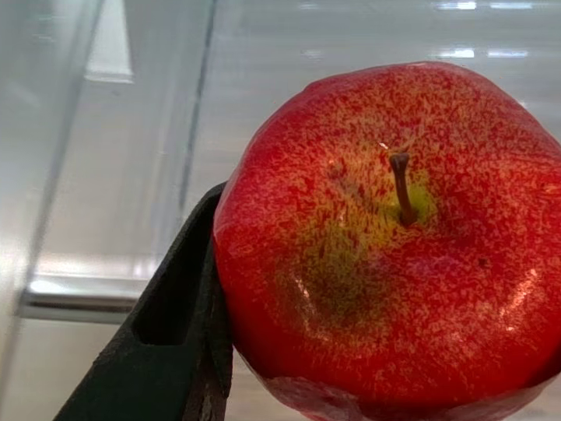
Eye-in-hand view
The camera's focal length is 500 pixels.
I want to know how far the spot at pixel (47,370) is from the camera. Roughly 23.6 cm.
I want to know how far the spot at pixel (56,316) is from the camera. Roughly 24.4 cm.
I want to know how far the spot at pixel (92,320) is from the camera. Roughly 24.1 cm.
I want to know how far the spot at pixel (32,313) is from the camera. Roughly 24.7 cm.
